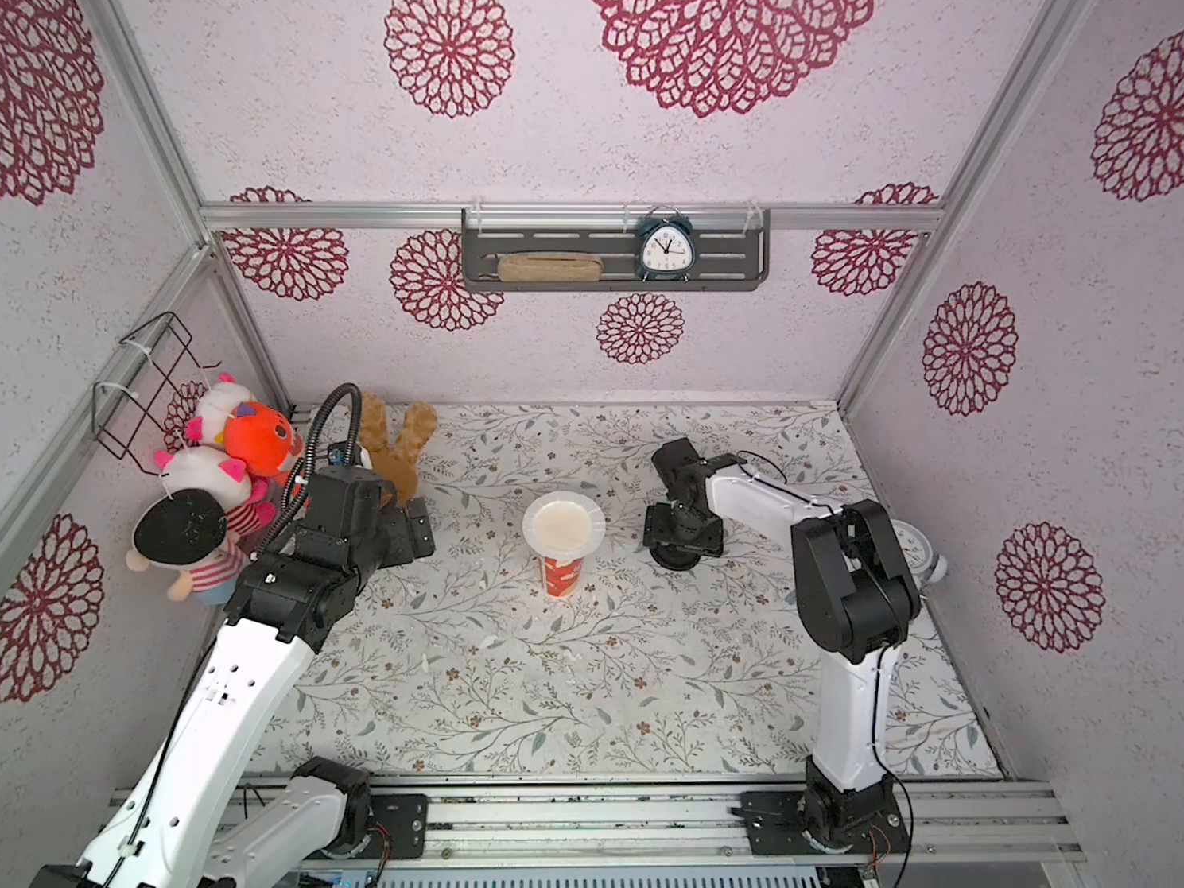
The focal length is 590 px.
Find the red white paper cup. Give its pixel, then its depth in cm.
(561, 579), 89.9 cm
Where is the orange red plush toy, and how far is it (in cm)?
(268, 443), 94.7 cm
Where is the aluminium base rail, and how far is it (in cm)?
(947, 821), 77.2 cm
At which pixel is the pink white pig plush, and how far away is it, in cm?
(241, 496), 88.9 cm
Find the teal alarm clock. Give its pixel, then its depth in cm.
(665, 248), 91.4 cm
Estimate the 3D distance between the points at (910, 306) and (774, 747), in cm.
79.7
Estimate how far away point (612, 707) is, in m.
0.858
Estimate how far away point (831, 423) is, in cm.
121.8
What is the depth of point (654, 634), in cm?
92.5
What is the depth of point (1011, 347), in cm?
85.3
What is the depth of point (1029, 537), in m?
0.827
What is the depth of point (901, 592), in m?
0.559
